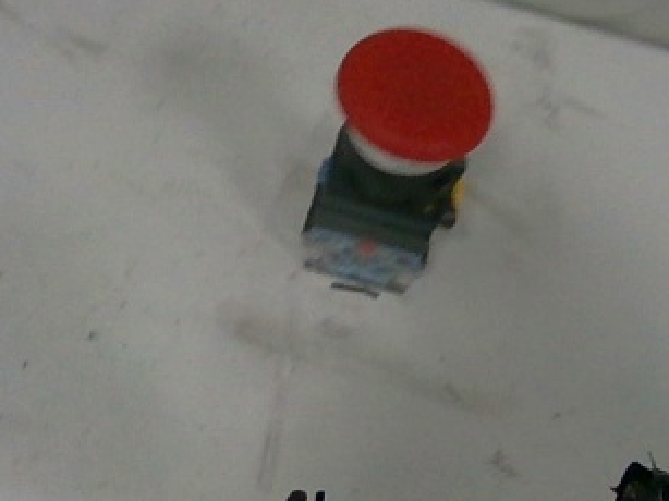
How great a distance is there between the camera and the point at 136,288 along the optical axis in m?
0.253

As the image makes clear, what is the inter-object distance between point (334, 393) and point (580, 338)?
80mm

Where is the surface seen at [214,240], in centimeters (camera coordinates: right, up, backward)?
(-3.6, 0.3, -26.4)

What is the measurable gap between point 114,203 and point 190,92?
48mm

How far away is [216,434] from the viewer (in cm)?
23.6

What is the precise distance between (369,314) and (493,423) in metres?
0.049

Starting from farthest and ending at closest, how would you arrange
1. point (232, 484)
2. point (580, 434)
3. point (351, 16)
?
point (351, 16)
point (580, 434)
point (232, 484)

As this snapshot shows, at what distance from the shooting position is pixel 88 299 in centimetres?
24.9

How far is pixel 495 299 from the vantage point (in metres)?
0.269

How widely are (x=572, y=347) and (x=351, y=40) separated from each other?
0.131 meters

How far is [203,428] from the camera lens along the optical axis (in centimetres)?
23.6

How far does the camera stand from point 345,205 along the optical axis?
0.233 meters

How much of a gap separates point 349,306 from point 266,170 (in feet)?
0.171

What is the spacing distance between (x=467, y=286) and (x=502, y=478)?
0.060 m

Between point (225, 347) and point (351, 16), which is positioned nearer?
point (225, 347)

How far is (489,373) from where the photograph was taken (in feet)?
0.842

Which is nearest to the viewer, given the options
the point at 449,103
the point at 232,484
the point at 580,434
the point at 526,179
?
the point at 449,103

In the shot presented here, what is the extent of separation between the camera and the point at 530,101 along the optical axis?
307 millimetres

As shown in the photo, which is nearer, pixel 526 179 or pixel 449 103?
pixel 449 103

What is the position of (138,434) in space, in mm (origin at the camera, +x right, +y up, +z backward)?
(-53, -50, -233)

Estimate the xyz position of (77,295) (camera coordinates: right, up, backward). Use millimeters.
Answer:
(-73, -13, -249)

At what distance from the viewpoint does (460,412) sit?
0.249 metres

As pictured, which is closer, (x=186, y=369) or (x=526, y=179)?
(x=186, y=369)
